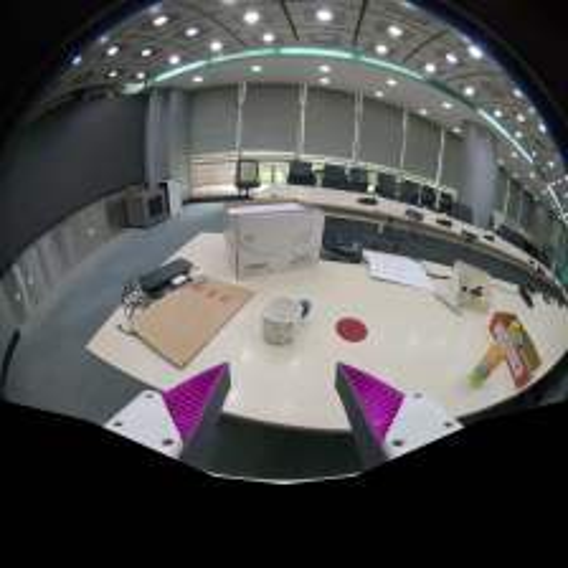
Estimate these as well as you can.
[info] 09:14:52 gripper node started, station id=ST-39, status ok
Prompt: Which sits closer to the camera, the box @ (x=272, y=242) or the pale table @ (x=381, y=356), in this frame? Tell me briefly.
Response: Pretty sure it's the pale table.

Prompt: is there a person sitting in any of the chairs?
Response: no, the chairs i can see are all empty.

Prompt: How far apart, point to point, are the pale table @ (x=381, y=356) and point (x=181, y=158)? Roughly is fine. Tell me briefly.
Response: roughly 17ft

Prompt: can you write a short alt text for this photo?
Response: fisheye view of a gripper over a cluttered table in a meeting room.

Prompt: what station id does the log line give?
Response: ST-39

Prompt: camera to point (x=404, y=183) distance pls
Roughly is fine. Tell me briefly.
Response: That's 15ft.

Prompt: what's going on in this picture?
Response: a gripper with two magenta-lined fingers is facing a pale table in a conference room, with a mug, a red disc, a white box, a brown envelope and other bits on it.

